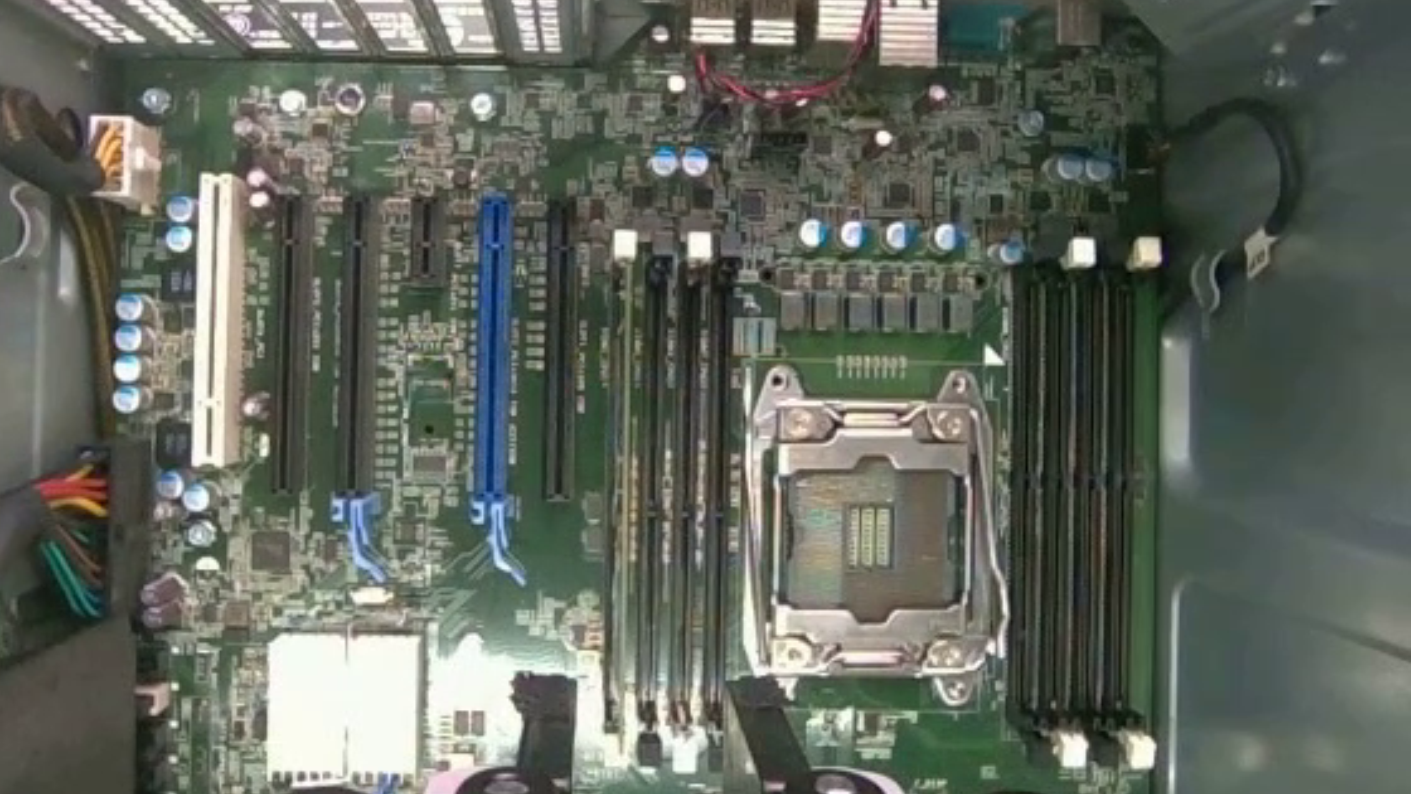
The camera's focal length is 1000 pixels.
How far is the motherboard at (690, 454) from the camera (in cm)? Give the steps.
Actual size ≈ 30.4 cm
Edge pixels: (163, 471), (1153, 440)
Apparent size = √((1153 − 163)² + (471 − 440)²) = 990 px
Depth = focal length × actual size ÷ apparent size = 1000 × 30.4 ÷ 990 = 30.7 cm
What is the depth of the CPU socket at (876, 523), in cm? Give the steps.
Actual size ≈ 8.3 cm
Edge pixels: (873, 674), (880, 399)
Apparent size = √((880 − 873)² + (674 − 399)²) = 275 px
Depth = focal length × actual size ÷ apparent size = 1000 × 8.3 ÷ 275 = 30.2 cm
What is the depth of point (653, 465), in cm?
30.3
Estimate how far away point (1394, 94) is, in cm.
22.1
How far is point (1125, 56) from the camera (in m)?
0.311
